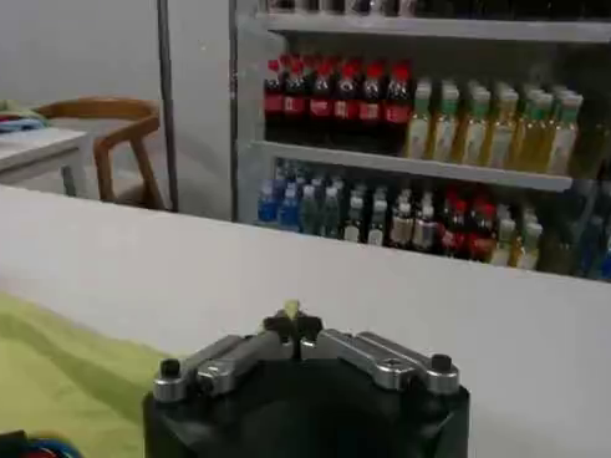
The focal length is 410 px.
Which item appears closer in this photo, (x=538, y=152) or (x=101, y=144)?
(x=538, y=152)

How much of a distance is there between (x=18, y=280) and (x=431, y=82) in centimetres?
113.3

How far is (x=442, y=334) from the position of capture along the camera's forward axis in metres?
0.381

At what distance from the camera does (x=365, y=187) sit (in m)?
1.406

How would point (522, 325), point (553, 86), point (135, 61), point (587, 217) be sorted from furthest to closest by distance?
point (135, 61)
point (553, 86)
point (587, 217)
point (522, 325)

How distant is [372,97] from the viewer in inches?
46.14

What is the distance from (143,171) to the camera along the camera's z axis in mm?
1560

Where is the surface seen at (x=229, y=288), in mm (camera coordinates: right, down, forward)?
(-80, 62, 428)

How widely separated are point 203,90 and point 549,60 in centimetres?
135.2

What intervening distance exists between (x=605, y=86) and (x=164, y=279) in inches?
44.05

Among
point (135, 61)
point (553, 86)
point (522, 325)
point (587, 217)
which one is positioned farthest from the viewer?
point (135, 61)

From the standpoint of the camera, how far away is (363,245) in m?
0.531

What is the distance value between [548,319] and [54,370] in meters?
0.448

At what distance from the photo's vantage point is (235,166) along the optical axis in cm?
123.0

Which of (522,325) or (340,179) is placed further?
(340,179)

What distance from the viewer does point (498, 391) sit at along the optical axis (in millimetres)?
322

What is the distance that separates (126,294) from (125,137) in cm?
113.9

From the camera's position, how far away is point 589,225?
1073 mm

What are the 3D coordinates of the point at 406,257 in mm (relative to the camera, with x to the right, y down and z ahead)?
(123, 35, 513)

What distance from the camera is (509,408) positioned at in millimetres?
307

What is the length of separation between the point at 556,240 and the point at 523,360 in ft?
3.185

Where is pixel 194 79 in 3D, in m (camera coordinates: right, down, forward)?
(-0.510, -0.686, 1.869)

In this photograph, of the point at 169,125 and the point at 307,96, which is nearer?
the point at 307,96
